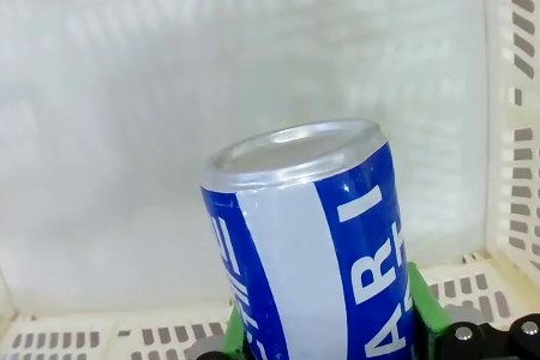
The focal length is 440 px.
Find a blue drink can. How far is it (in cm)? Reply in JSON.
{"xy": [300, 199], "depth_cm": 9.5}
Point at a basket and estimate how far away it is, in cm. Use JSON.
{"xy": [136, 19], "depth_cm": 21.9}
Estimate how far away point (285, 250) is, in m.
0.097
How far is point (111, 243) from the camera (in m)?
0.257
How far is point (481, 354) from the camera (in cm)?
9.2
